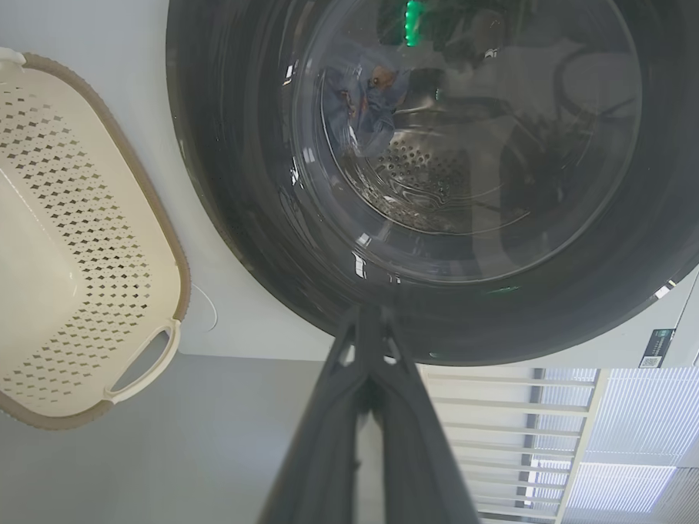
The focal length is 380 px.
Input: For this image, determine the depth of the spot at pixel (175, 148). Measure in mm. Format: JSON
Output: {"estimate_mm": 387}
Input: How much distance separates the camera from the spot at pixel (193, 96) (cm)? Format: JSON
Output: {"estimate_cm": 31.2}
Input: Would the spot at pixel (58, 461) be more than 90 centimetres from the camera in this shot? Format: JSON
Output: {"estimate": false}
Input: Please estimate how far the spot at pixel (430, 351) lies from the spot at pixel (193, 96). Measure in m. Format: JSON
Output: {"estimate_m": 0.325}
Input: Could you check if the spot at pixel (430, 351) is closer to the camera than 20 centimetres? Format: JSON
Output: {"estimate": false}
